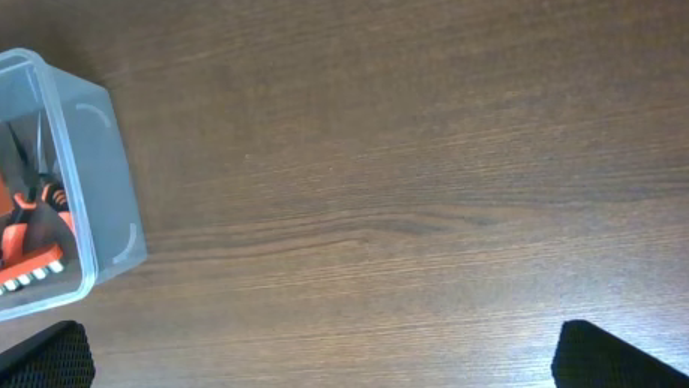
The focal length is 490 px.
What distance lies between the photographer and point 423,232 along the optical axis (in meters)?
0.395

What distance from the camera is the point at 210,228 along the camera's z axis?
41.8 cm

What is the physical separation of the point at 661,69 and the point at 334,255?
0.935 ft

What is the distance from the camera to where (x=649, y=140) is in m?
0.372

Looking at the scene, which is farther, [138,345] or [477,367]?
[138,345]

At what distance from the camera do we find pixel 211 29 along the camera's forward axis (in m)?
0.411

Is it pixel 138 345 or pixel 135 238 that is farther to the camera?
pixel 138 345

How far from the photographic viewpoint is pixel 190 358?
16.75 inches

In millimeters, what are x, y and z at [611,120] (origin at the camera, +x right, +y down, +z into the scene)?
(201, -56, 374)

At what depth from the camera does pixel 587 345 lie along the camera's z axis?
0.289 ft

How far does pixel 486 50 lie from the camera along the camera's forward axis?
0.383m

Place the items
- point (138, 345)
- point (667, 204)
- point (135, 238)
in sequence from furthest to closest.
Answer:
point (138, 345) > point (135, 238) > point (667, 204)

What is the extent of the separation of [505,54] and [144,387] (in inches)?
16.47

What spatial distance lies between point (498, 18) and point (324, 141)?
0.551ft

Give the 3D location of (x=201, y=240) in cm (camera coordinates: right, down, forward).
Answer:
(-12.5, 4.0, 41.9)

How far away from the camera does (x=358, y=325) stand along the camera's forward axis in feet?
1.330

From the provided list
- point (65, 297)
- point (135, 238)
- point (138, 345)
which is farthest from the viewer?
point (138, 345)

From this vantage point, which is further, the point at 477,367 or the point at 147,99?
the point at 147,99

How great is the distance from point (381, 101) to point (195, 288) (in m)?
0.226

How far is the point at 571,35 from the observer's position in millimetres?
375

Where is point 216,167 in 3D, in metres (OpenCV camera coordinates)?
(-0.111, -0.024, 0.415)

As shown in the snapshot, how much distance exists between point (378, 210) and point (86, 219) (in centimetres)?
21.9

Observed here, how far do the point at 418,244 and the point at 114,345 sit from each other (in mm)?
287
